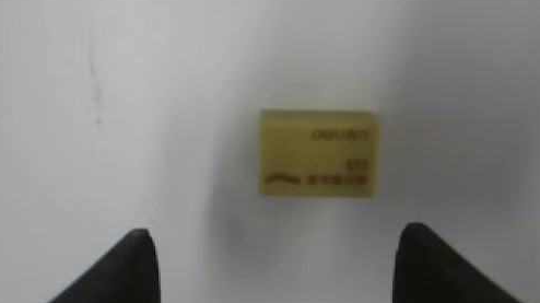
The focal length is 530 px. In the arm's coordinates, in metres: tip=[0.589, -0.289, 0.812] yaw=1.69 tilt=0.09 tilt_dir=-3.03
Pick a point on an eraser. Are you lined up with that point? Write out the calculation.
Eraser: at (318, 153)
Going straight down, the gripper lands at: (278, 207)
Error right in the image ≈ 0.010 m
Error up in the image ≈ 0.020 m
Image right, in the arm's axes = (cos(yaw), sin(yaw)) = (cos(1.69), sin(1.69)) = (-0.119, 0.993)
Image up, in the arm's axes = (-sin(yaw), cos(yaw)) = (-0.993, -0.119)
Move = error right * image right + error up * image up = 0.010 * (-0.119, 0.993) + 0.020 * (-0.993, -0.119) = (-0.021, 0.008) m
New position = tip + move = (0.589, -0.289) + (-0.021, 0.008) = (0.568, -0.281) m
Length of the move = sqrt((-0.021)^2 + 0.008^2) = 0.022 m
Lined up (within 0.02 m)? 0.022 >= 0.02, so no
